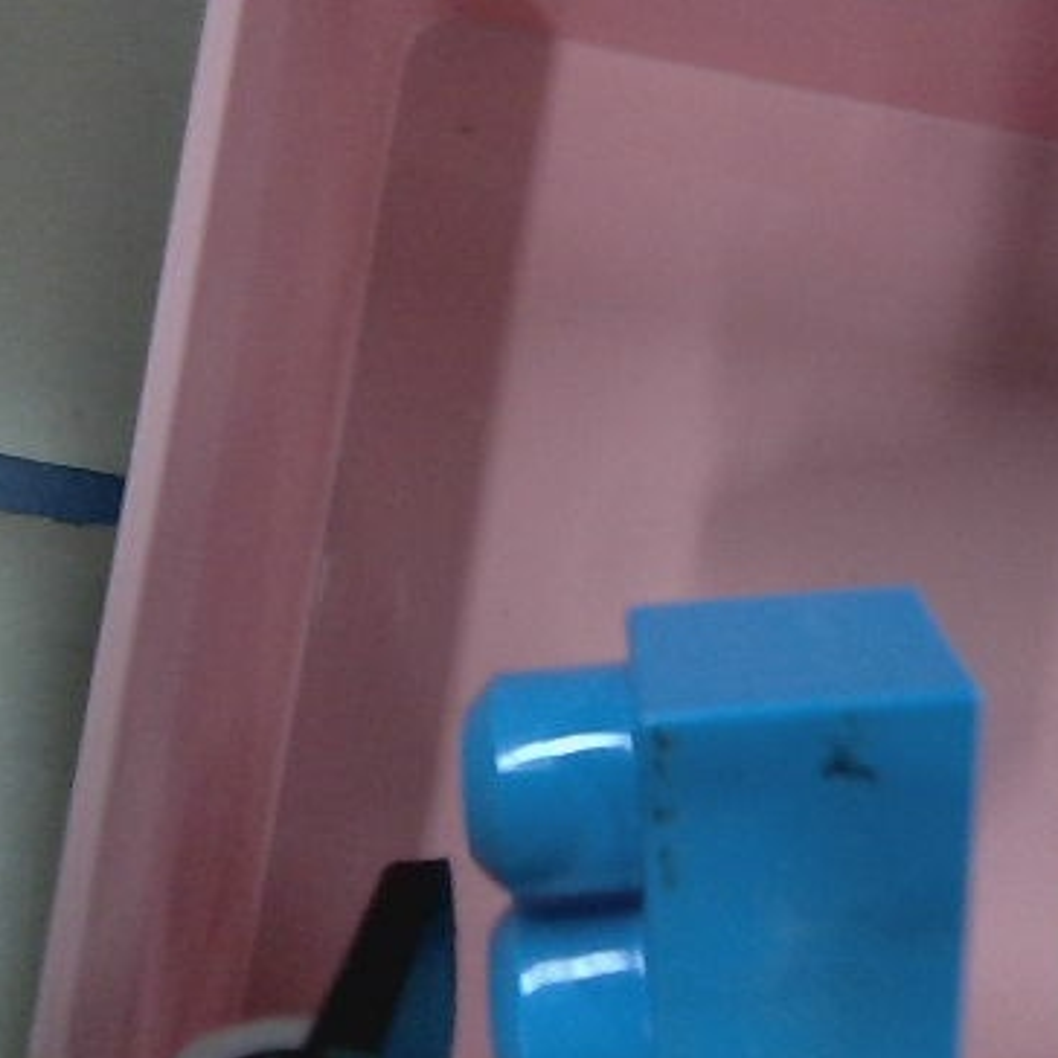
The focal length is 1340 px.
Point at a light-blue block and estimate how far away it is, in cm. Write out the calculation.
Position in the image: (719, 824)
Edge pixels: (475, 851), (966, 851)
Apparent span = 966 - 475 = 491 px
Real span ≈ 6.1 cm
Distance from the camera = focal length × real span / apparent span = 1340 × 6.1 / 491 = 16.6 cm
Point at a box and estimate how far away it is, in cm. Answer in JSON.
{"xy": [739, 175], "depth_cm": 26.0}
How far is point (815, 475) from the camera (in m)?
0.263
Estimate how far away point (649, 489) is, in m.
0.259
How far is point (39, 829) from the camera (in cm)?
25.2
